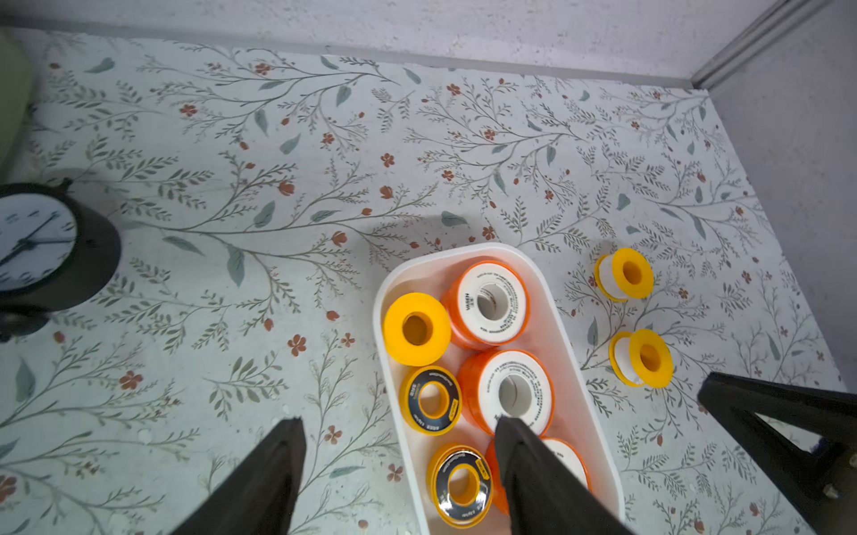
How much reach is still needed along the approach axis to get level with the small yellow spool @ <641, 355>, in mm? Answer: 197
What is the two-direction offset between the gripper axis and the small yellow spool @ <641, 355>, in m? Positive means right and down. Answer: +0.265, +0.151
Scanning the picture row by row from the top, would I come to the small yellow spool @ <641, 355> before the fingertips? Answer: yes
